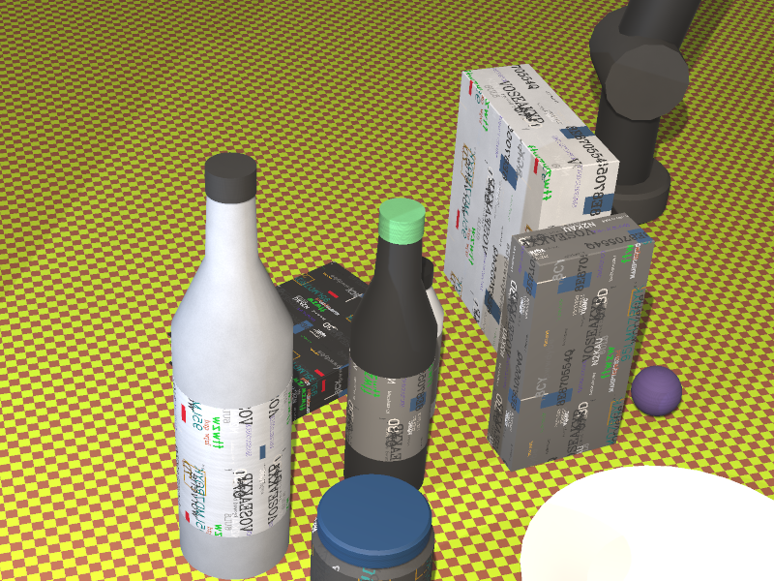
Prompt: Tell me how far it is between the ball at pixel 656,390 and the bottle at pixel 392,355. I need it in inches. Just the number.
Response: 10.1

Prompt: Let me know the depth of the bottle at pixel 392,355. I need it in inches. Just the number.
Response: 37.6

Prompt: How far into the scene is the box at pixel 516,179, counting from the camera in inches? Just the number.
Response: 43.0

